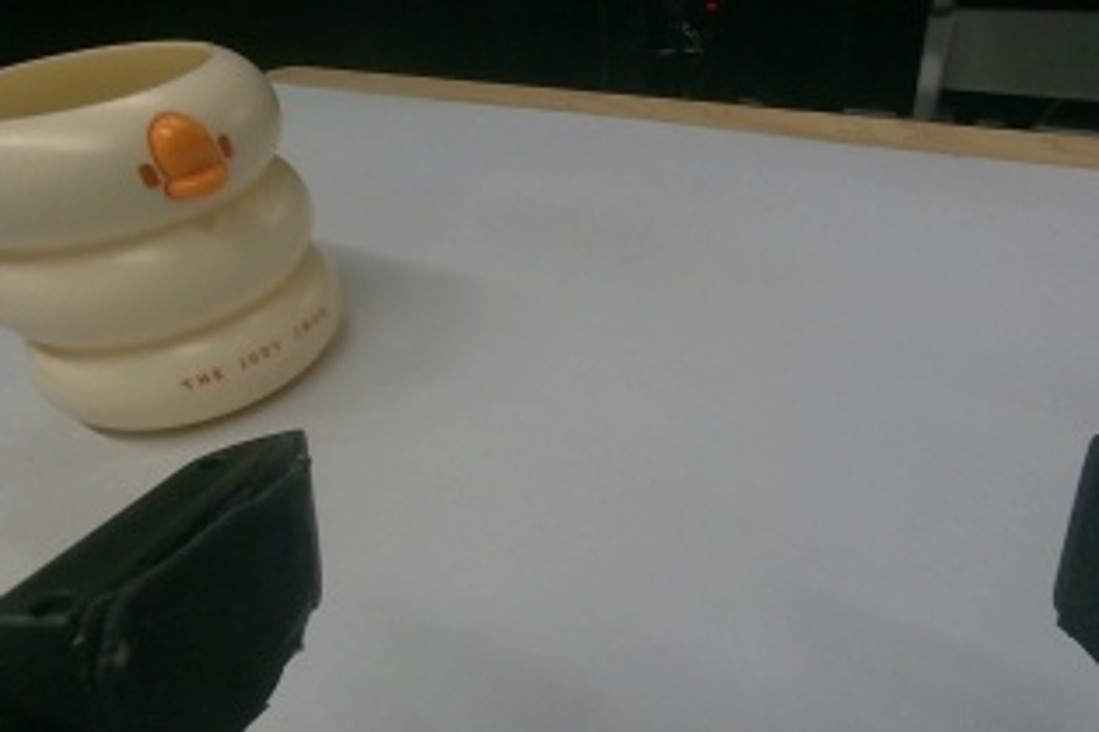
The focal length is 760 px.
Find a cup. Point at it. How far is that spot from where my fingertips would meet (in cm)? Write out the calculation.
Where the fingertips would meet: pixel (668, 464), depth ≈ 11.2 cm
Cup: pixel (92, 162), depth ≈ 19.1 cm
Forward = object depth - fingertip depth = 19.1 - 11.2 = 7.9 cm
Right of the fingertips ≈ -13.9 cm
Down from the fingertips ≈ -7.2 cm
Distance = √(forward² + right² + down²) = √(7.9² + (-13.9)² + (-7.2)²) = 17.5 cm
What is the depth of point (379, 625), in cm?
18.3
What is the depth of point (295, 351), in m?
0.25
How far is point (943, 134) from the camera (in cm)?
43.7
